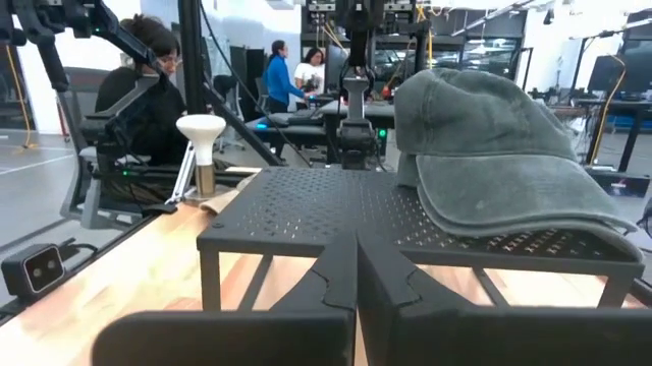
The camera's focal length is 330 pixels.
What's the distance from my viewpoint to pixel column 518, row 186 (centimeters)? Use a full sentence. From the viewpoint of this photo, pixel column 518, row 186 is 24.5 centimeters away.
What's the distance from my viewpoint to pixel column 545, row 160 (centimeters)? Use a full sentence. From the viewpoint of this photo, pixel column 545, row 160 is 26.5 centimeters away.
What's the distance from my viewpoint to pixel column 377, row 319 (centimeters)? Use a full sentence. From the viewpoint of this photo, pixel column 377, row 319 is 7.5 centimeters away.
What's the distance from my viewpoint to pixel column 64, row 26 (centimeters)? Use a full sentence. From the viewpoint of this photo, pixel column 64, row 26 is 65.3 centimeters away.
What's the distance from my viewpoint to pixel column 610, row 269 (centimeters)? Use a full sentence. From the viewpoint of this photo, pixel column 610, row 269 is 22.9 centimeters away.
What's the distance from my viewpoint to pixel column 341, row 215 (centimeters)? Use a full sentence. From the viewpoint of this photo, pixel column 341, row 215 is 29.2 centimeters away.
